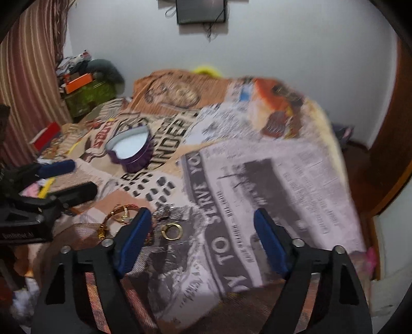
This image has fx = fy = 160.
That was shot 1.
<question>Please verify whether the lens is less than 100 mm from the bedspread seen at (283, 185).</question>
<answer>No</answer>
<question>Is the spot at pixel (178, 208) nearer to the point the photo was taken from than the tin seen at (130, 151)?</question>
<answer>Yes</answer>
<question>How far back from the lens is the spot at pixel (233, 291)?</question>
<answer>Approx. 93 mm</answer>
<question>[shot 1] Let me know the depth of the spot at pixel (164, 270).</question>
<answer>Approx. 112 mm</answer>
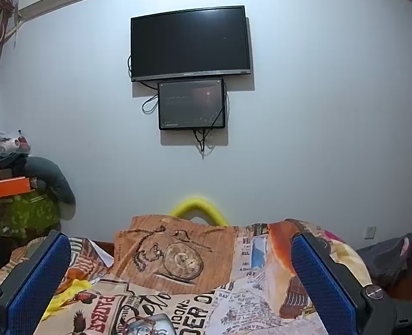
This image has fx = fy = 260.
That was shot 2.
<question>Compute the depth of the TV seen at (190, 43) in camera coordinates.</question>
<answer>Approx. 1461 mm</answer>
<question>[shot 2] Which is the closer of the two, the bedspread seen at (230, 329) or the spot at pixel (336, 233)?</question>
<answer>The bedspread seen at (230, 329)</answer>
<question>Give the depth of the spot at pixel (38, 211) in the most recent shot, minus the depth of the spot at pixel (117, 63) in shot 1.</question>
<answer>273 mm</answer>
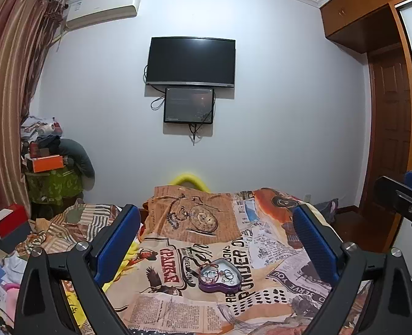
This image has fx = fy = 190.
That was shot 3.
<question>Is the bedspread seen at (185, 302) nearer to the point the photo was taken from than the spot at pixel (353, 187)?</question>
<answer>Yes</answer>
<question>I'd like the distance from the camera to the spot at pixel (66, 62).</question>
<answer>Approx. 1319 mm</answer>
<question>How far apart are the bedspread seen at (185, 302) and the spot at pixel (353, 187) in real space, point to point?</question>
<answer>Approx. 2370 mm</answer>
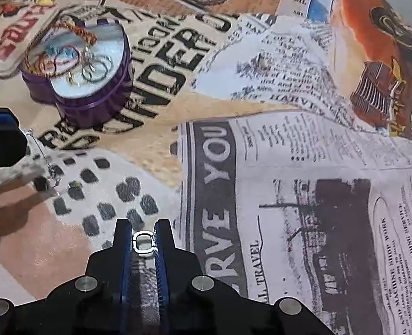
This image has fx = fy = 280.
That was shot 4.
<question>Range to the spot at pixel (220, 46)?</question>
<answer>Approx. 276 mm</answer>
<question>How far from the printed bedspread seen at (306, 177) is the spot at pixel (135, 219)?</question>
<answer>Approx. 109 mm</answer>
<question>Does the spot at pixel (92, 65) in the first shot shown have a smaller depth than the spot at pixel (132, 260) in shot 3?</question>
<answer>No</answer>
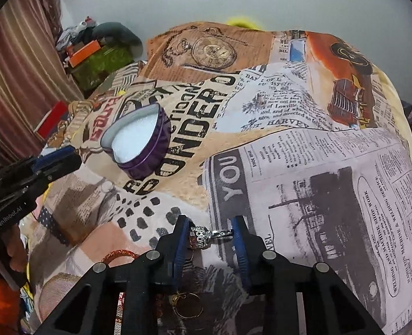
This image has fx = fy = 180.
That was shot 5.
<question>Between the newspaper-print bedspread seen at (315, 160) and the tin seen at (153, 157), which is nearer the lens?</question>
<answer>The newspaper-print bedspread</answer>
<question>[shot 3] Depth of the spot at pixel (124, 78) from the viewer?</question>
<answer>Approx. 1419 mm</answer>
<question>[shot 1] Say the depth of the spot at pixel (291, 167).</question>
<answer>Approx. 245 mm</answer>
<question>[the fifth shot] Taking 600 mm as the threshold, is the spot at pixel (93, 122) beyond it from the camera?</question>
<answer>No</answer>
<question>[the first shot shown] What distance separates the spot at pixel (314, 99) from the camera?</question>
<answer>Approx. 1111 mm</answer>
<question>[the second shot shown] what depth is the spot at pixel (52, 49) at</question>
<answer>Approx. 1639 mm</answer>
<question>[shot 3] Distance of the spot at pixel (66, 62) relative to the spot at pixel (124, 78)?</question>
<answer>Approx. 797 mm</answer>
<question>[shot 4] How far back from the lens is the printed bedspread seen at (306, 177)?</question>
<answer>Approx. 175 mm</answer>
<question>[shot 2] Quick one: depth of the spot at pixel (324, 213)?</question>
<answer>Approx. 1578 mm</answer>
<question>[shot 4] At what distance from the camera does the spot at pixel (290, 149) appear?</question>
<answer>Approx. 176 mm</answer>
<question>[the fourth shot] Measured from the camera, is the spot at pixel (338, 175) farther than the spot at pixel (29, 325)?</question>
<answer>Yes</answer>
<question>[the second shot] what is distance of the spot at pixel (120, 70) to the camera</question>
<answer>Approx. 1603 mm</answer>
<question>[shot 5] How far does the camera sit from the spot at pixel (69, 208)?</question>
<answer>Approx. 192 mm</answer>
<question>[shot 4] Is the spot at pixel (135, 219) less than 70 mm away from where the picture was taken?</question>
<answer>No</answer>
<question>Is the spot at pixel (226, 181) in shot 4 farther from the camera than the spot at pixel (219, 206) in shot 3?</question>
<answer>No</answer>
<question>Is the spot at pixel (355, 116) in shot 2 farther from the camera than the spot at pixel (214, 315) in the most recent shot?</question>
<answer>Yes</answer>
